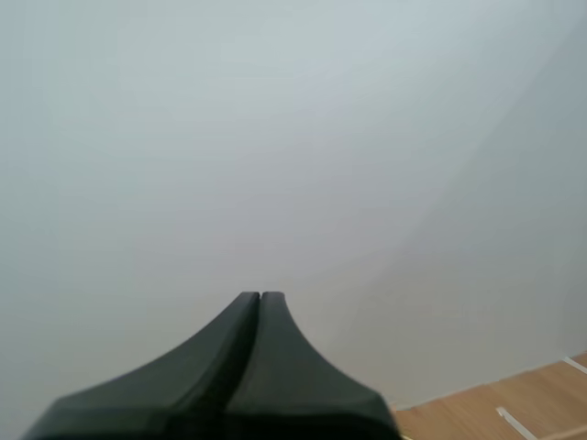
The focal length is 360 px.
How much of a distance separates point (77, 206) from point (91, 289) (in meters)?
0.09

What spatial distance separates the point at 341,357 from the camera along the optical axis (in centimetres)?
46.5

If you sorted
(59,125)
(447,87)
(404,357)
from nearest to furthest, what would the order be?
1. (59,125)
2. (447,87)
3. (404,357)

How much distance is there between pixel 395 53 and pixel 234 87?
0.17 m

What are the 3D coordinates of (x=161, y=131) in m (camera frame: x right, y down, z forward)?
(-0.136, -0.086, 0.349)

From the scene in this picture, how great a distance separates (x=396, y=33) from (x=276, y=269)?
0.928 ft

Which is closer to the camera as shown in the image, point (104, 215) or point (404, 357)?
point (104, 215)

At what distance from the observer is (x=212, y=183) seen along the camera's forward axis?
0.37 metres

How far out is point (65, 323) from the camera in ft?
1.28

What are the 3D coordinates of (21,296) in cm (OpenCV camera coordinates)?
(-29.5, 8.2, 37.4)

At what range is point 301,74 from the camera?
35.6 cm

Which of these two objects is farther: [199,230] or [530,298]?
[530,298]

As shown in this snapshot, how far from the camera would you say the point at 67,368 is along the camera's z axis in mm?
408

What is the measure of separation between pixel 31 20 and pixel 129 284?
261 mm

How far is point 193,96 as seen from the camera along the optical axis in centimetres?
34.5

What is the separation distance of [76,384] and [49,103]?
1.044 feet

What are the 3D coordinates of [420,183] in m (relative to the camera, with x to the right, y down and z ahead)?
(0.141, -0.041, 0.418)

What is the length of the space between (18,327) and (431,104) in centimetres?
51.3

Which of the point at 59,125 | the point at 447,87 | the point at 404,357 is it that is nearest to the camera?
the point at 59,125

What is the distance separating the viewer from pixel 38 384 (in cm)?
40.9

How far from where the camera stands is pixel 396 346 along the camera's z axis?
480 mm

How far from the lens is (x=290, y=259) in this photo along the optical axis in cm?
41.4
